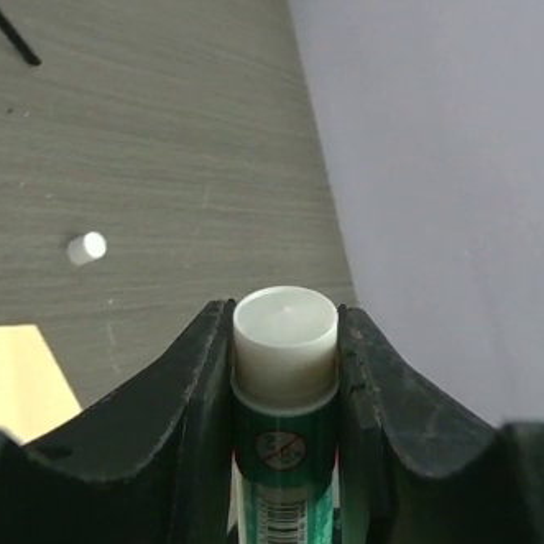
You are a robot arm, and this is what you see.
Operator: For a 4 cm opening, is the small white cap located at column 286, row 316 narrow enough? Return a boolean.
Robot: true
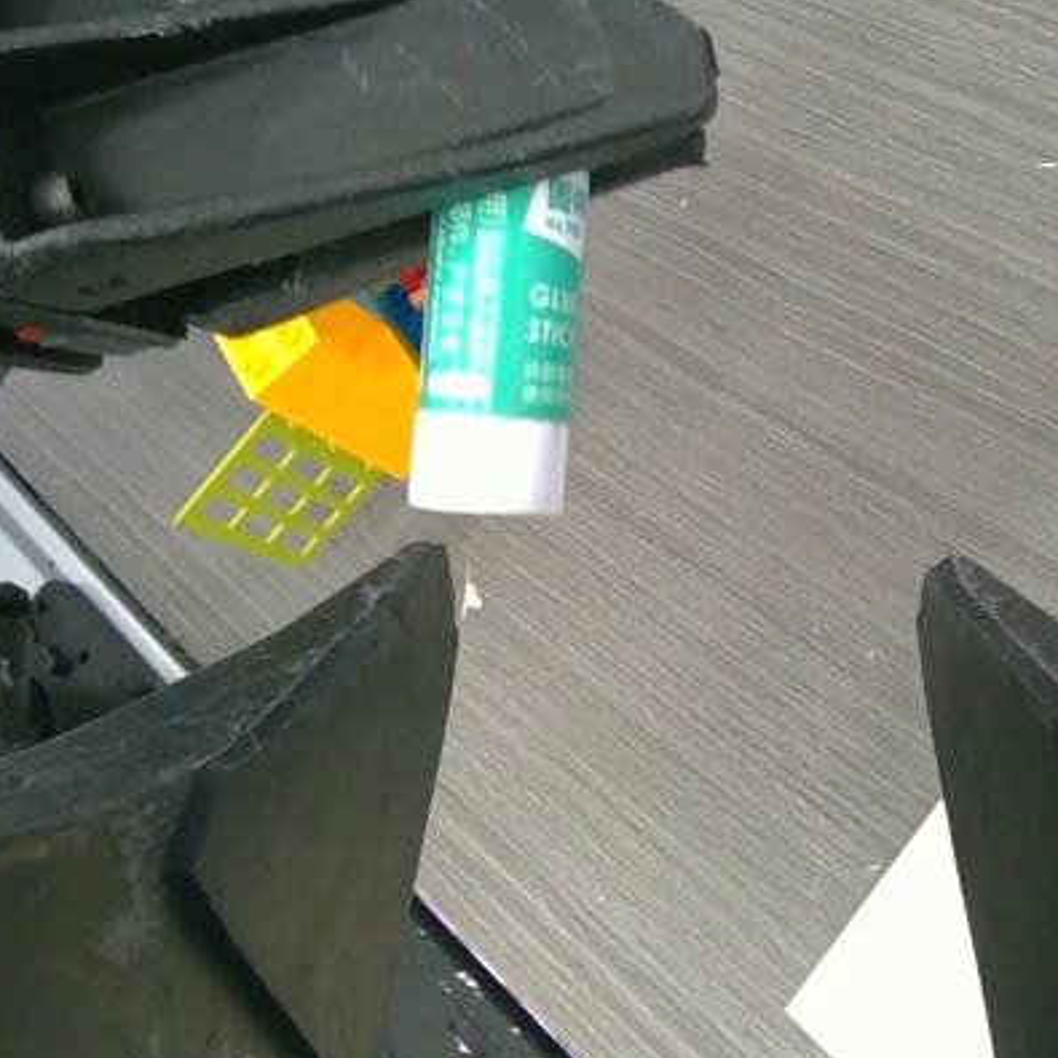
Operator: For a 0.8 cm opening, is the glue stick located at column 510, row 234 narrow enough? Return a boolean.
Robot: false
